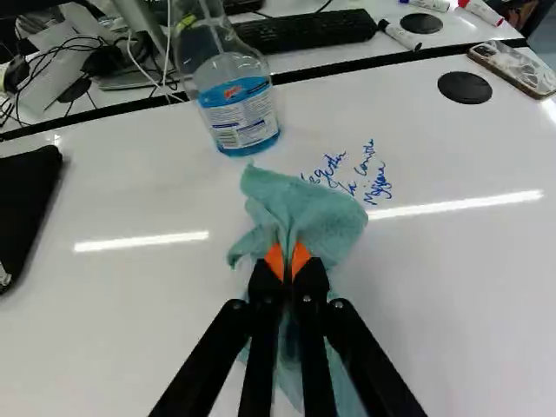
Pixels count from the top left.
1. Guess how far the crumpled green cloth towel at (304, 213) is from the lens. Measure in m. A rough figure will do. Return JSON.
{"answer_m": 0.16}
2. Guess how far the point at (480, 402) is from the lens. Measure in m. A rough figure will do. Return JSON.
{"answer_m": 0.19}
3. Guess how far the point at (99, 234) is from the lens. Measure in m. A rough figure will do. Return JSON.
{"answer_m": 0.31}
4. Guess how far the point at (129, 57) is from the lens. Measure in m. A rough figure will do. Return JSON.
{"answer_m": 0.45}
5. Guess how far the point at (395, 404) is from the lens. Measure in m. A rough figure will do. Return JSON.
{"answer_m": 0.08}
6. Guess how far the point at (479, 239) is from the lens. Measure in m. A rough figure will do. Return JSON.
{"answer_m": 0.25}
